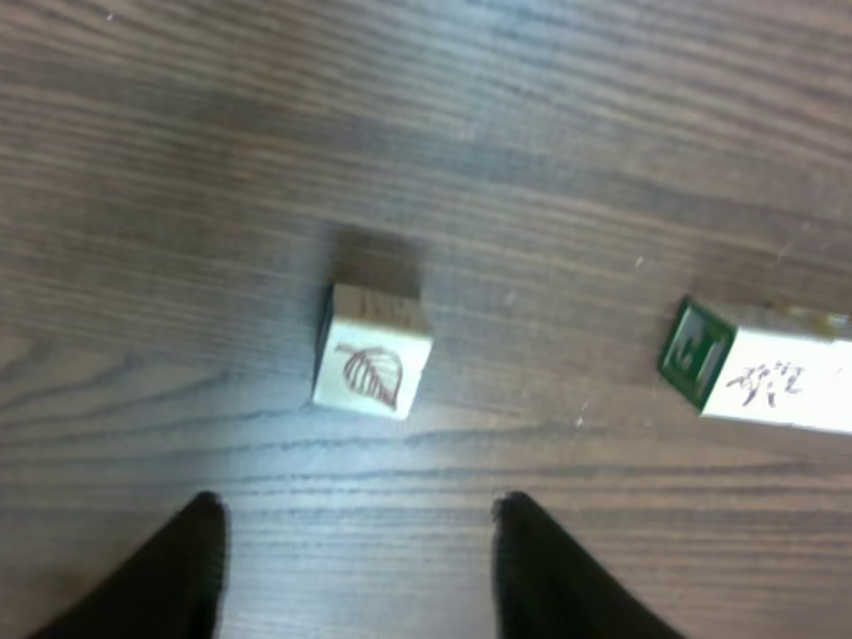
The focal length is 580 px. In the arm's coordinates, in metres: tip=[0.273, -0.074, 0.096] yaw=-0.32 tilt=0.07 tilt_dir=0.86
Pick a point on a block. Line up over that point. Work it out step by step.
Block: at (377, 339)
Going straight down, the gripper lands at: (343, 338)
Error right in the picture ~ 0.009 m
Error up in the picture ~ 0.000 m
Picture right, in the arm's axes = (cos(yaw), sin(yaw)) = (cos(-0.32), sin(-0.32)) = (0.949, -0.315)
Picture up, in the arm's axes = (-sin(yaw), cos(yaw)) = (0.315, 0.949)
Move = error right * picture right + error up * picture up = 0.009 * (0.949, -0.315) + 0.000 * (0.315, 0.949) = (0.009, -0.003) m
New position = tip + move = (0.273, -0.074) + (0.009, -0.003) = (0.282, -0.077) m
Distance to move = sqrt(0.009**2 + (-0.003)**2) = 0.009 m
Already lined up (within 0.02 m)? 0.009 < 0.02, so yes
